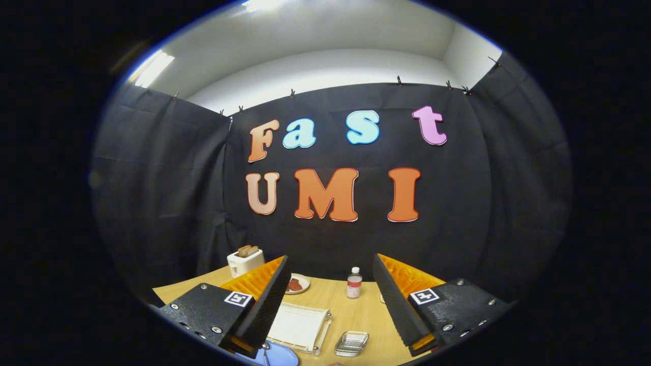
Let me know the depth of the point at (348, 302).
=> 53.2cm
Range to the white toaster @ (245, 260)?
=> 64.3cm
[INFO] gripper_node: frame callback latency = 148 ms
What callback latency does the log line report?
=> The log line reports a callback latency of 148 ms.
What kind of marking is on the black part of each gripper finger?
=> Each has a square black-and-white marker that looks like a fiducial tag.
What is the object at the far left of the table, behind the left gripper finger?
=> A white toaster with bread
How far do you reckon the wooden desk @ (355, 310) is from the small bottle @ (354, 282)?
=> 13.9cm
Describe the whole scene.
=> A fisheye view shows two gripper fingers reaching over a light wooden table with several household items on it. Behind the table hangs a black curtain with large colourful letters, and a pale wall and ceiling are visible above.
